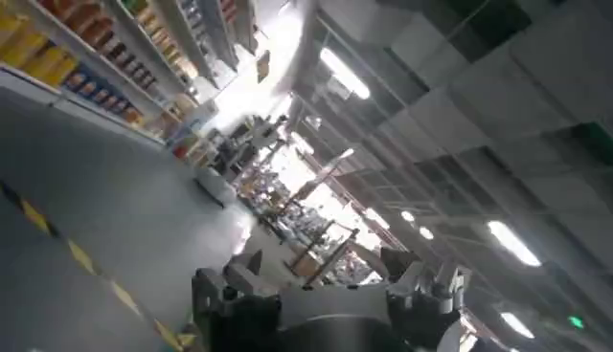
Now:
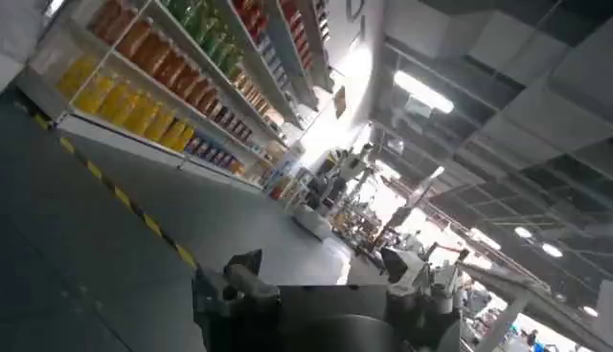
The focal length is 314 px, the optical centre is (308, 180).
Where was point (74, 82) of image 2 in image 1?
out of view
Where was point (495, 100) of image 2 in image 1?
[405, 96]
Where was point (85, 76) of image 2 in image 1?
out of view
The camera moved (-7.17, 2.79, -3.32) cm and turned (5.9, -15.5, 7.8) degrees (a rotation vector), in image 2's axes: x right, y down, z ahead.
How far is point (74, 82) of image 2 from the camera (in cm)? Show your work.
Same point in image 1: out of view, so can't triangulate
Depth by eye ≈ 142.4 cm
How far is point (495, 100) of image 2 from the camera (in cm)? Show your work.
Same point in image 1: (405, 96)
Lens distortion: small
Without the rotation = (405, 96) rotated by (-5.9, 15.5, -7.8) degrees = (493, 102)
Parallax in x = 493 - 495 = -2 px, too small to triangulate
Depth by eye ≈ 363.2 cm
